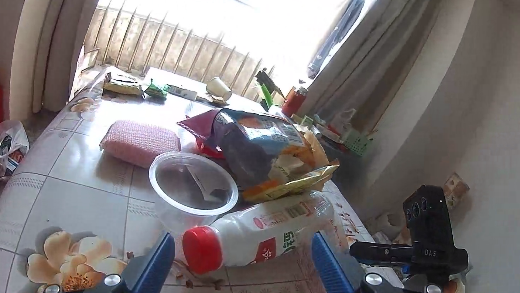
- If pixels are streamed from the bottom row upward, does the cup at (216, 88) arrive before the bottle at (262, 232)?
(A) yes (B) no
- (B)
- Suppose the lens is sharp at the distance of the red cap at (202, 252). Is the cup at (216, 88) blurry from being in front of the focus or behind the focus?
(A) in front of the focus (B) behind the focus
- (B)
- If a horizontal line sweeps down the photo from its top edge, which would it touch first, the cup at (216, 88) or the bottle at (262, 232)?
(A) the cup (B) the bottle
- (A)
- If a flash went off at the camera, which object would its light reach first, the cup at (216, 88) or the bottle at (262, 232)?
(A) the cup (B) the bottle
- (B)
